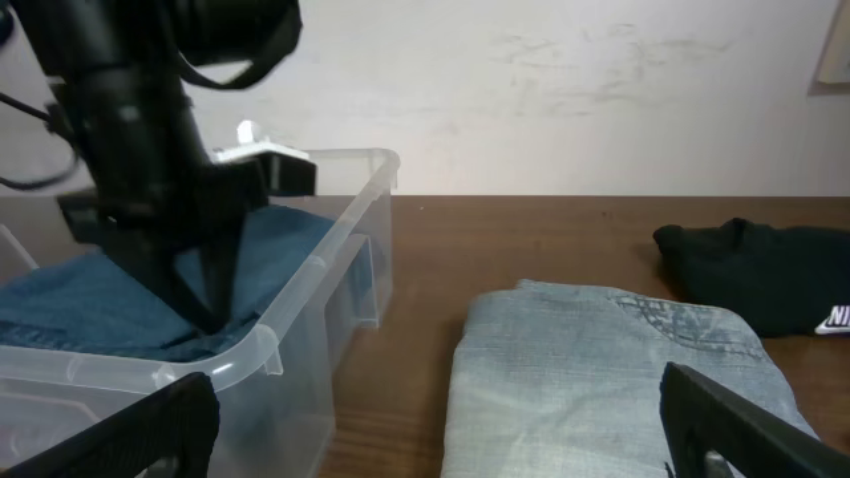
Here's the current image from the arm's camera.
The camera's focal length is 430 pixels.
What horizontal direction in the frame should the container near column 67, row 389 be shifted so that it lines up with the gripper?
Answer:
Right
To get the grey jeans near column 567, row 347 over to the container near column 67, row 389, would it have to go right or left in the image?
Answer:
Left
